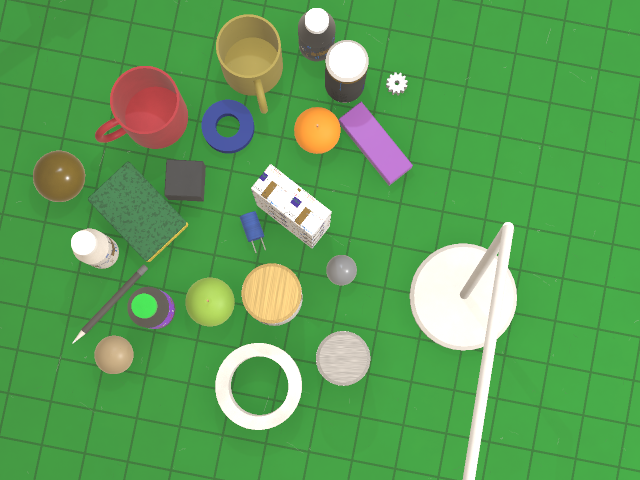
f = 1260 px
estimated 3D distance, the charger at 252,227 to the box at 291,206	0.5 ft.
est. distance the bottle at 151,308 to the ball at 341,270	0.8 ft.
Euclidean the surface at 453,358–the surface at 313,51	1.4 ft.
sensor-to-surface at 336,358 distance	5.0 ft.
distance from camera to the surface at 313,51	5.4 ft.
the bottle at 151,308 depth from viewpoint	5.0 ft.
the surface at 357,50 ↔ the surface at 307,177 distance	0.7 ft.
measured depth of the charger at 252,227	5.4 ft.
